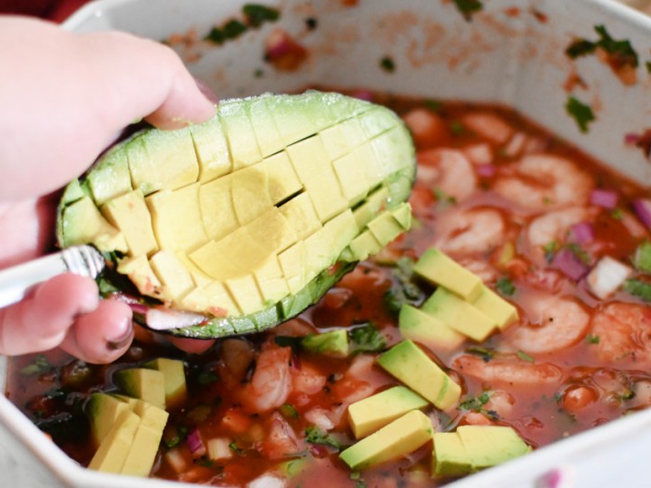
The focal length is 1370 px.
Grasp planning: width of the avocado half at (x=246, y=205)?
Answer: Something like 7.1 centimeters.
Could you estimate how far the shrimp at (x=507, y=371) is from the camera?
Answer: I'd estimate 44.0 centimeters.
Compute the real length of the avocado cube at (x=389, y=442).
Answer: Maybe 2.8 centimeters.
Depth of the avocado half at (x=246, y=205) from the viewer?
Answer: It's 42.8 centimeters away.
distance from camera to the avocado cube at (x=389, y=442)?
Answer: Around 41.0 centimeters.
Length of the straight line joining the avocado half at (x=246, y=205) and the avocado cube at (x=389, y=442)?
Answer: approx 8.5 centimeters
